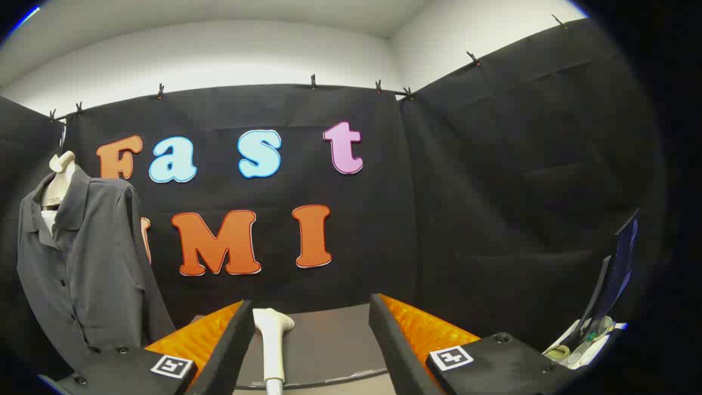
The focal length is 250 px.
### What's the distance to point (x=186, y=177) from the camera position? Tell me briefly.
From the lens, point (x=186, y=177) is about 94.8 cm away.

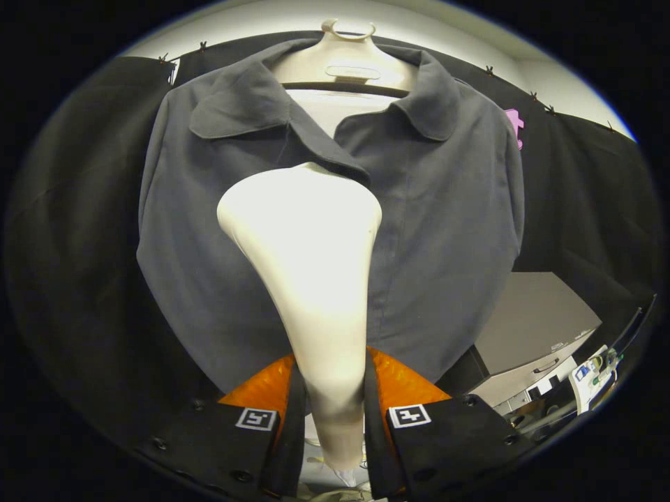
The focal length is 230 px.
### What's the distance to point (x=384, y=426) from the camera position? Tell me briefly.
From the lens, point (x=384, y=426) is about 5.8 cm away.

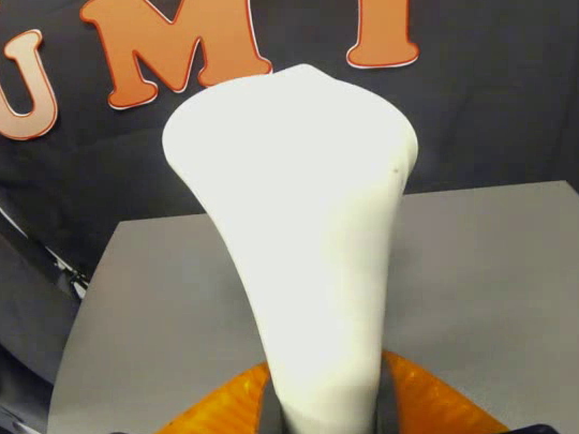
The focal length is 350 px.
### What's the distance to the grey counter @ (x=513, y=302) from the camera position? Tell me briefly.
From the lens, the grey counter @ (x=513, y=302) is about 23.6 cm away.

